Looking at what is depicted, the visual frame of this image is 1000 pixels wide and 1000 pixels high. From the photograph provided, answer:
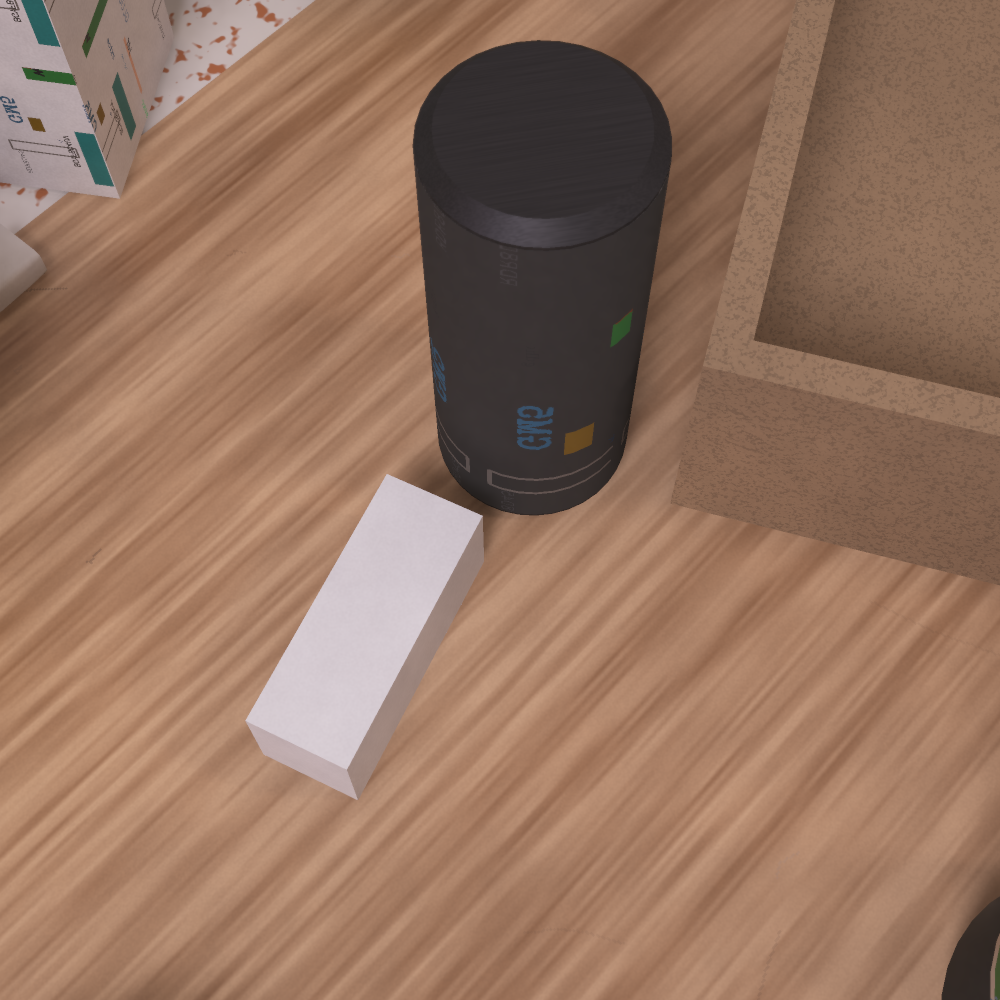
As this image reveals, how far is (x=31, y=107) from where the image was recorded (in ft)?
1.381

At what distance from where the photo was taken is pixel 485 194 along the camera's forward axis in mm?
292

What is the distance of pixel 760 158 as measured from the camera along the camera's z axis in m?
0.369

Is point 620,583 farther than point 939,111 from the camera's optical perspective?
No

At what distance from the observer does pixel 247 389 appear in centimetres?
42.7

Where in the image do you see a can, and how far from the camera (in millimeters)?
(538, 265), 297 millimeters

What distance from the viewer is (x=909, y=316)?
0.433 meters

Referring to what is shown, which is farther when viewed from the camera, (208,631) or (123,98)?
(123,98)

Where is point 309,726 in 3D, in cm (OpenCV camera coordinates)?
(-4.5, 5.4, 35.3)

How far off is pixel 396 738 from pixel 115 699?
0.245 ft

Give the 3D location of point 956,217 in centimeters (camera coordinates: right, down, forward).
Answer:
(13.8, -8.6, 44.8)

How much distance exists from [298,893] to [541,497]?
4.68 inches

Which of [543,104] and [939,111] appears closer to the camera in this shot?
[543,104]

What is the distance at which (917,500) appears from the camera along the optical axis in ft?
1.219

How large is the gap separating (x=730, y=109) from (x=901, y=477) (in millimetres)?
161

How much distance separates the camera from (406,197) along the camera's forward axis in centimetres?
45.6

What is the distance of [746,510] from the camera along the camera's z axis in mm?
402

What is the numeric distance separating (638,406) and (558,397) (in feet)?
0.270
